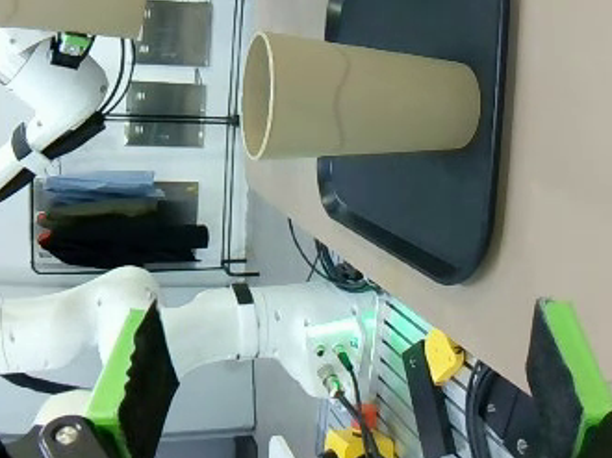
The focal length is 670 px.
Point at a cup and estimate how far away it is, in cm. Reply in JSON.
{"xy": [318, 97], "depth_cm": 42.1}
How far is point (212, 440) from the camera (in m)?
4.908
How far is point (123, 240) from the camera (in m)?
3.949
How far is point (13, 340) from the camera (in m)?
0.859
